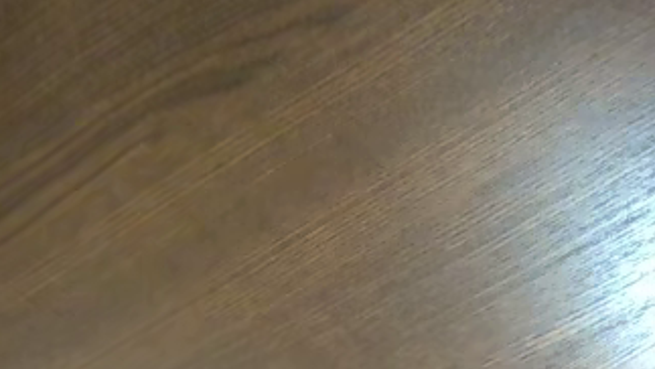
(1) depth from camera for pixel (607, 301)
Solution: Close to 32.1cm.
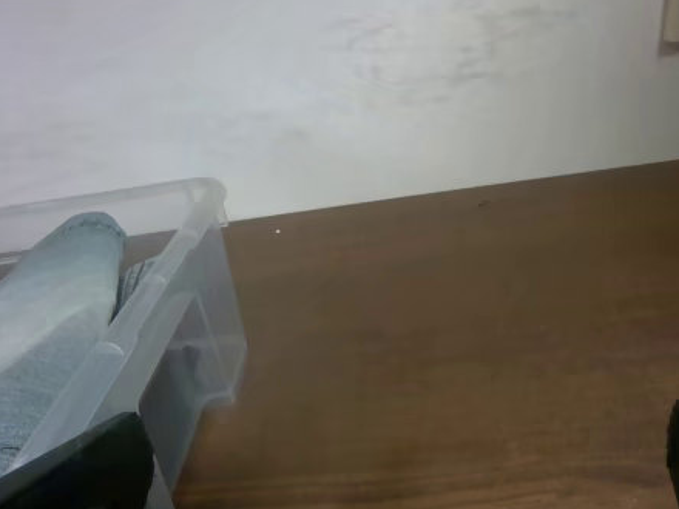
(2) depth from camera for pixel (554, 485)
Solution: Close to 25.7cm.
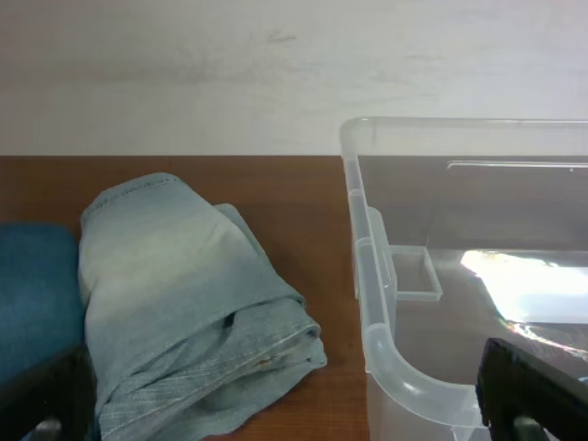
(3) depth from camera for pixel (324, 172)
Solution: Close to 57.6cm.
